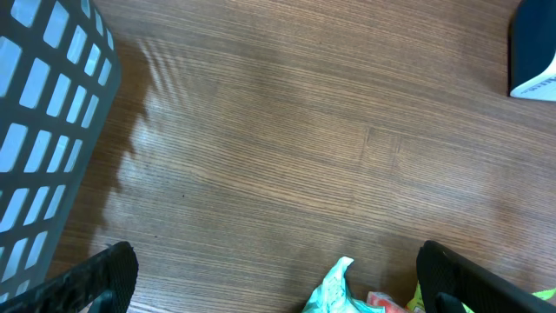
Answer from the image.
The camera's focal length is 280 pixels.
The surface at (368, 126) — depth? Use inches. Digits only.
11.8

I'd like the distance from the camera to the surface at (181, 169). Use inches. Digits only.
10.8

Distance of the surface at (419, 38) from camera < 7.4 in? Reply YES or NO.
NO.

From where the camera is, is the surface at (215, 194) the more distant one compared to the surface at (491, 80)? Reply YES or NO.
NO.

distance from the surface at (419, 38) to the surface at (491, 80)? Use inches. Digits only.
3.9

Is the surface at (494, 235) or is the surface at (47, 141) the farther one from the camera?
surface at (494, 235)

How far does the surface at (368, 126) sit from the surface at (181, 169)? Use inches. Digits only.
7.8

